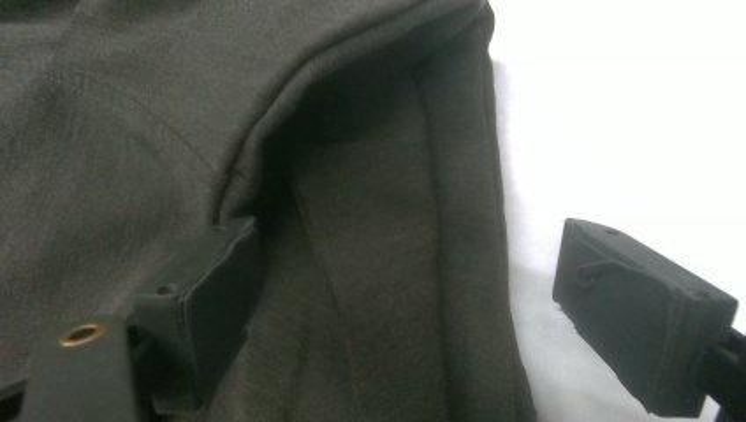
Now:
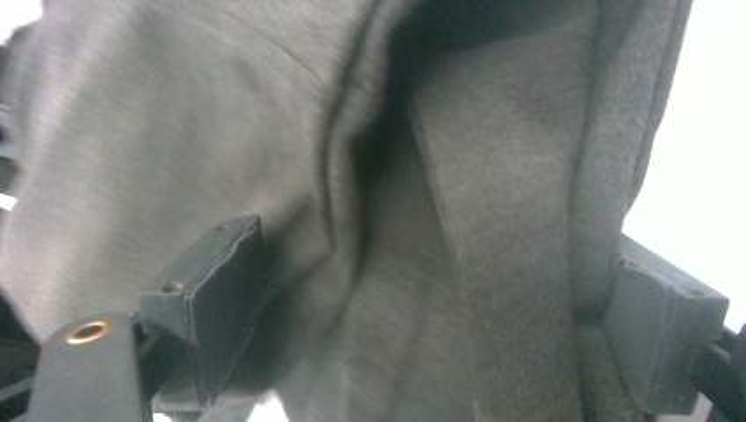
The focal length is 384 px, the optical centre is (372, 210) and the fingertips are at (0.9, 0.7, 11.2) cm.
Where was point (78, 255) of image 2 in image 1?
out of view
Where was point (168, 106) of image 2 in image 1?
[61, 166]
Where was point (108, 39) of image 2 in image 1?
[4, 105]
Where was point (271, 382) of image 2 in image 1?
out of view
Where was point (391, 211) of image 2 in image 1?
[278, 268]
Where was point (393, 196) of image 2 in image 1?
[279, 255]
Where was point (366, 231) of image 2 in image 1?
[257, 282]
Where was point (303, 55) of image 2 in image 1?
[198, 148]
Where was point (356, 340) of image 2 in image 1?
[249, 379]
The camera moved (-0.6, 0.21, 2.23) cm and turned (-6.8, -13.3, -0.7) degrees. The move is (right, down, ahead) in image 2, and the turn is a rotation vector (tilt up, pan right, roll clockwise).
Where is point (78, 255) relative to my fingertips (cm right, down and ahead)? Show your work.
Same point in image 1: out of view, so can't triangulate
Estimated depth ~ 16.4 cm
Right of the camera ~ -12.7 cm
Down from the camera ~ 2.0 cm
From the fingertips = (right, down, depth) - fingertips = (-12.7, 2.0, 16.4) - (0.9, 0.7, 11.2) = (-13.6, 1.3, 5.2) cm
Between the fingers? no
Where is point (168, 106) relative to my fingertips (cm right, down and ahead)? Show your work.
Same point in image 1: (61, 166)
Lens distortion: small
Without the rotation = (61, 166) rotated by (6.8, 13.3, 0.7) degrees = (184, 125)
Shift in y = 125 - 106 = 19 px
Pixels from centre = 125 - 210 = -85 px
Depth = (focal length * move down - pixels from centre * move ahead) / shift = (384 * 0.21 - (-85) * 2.23) / 19 = (80.64 - (-189.55)) / 19 = 270.19 / 19 = 14.2 cm
Right of the camera = (x - centre x) * depth / focal length = (168 - 372) * 14.2 / 384 = -7.5 cm
Down from the camera = (y - centre y) * depth / focal length = (106 - 210) * 14.2 / 384 = -3.8 cm
From the fingertips = (right, down, depth) - fingertips = (-7.5, -3.8, 14.2) - (0.9, 0.7, 11.2) = (-8.4, -4.5, 3.0) cm
Between the fingers? no
